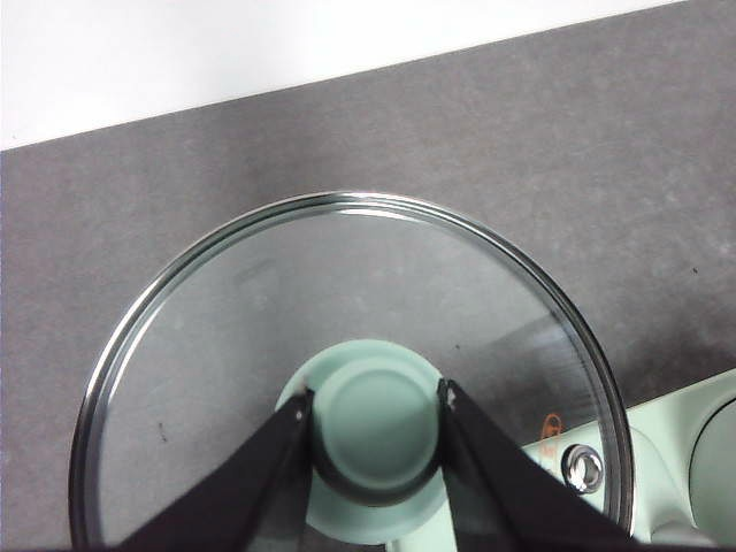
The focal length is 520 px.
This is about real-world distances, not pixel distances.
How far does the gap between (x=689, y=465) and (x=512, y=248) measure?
0.263 meters

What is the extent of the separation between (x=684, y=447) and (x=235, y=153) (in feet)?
1.377

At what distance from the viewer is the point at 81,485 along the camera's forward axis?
136 mm

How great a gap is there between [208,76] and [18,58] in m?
0.142

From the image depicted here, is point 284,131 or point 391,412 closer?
point 391,412

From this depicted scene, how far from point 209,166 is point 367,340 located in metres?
0.394

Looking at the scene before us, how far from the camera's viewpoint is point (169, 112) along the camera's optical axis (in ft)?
1.601

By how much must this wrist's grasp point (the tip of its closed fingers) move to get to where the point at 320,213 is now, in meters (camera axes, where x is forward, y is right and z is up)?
(0.045, -0.019, 0.050)

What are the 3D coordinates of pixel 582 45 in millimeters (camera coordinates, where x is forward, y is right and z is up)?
(552, 216, 243)

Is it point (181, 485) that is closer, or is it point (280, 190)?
point (181, 485)

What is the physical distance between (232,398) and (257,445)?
31.0cm

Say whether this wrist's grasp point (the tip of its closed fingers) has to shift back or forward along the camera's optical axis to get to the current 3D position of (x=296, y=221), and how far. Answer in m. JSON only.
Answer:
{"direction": "forward", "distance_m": 0.045}

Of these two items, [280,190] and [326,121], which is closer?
[280,190]

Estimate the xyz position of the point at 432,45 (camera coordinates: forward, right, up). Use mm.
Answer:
(528, 57, 233)

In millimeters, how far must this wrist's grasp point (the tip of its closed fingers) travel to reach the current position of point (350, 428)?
18

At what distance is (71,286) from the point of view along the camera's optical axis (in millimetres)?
418

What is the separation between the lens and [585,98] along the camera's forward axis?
1.721 ft

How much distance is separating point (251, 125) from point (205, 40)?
0.272ft

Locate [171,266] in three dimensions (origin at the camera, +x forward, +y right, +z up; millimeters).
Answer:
(157, -61, 3)

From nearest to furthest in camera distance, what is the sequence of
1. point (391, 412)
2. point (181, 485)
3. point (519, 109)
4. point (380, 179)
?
1. point (391, 412)
2. point (181, 485)
3. point (380, 179)
4. point (519, 109)

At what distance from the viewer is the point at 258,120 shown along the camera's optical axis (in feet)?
1.611

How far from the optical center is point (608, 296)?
44.3 centimetres

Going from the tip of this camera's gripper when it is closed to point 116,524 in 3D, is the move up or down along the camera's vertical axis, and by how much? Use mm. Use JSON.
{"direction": "down", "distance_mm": 37}

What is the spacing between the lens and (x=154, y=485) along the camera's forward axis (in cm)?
34.6

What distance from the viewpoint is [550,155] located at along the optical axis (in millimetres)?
496

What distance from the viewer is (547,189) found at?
481 mm

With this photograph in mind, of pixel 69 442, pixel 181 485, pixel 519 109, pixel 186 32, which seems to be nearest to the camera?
pixel 181 485
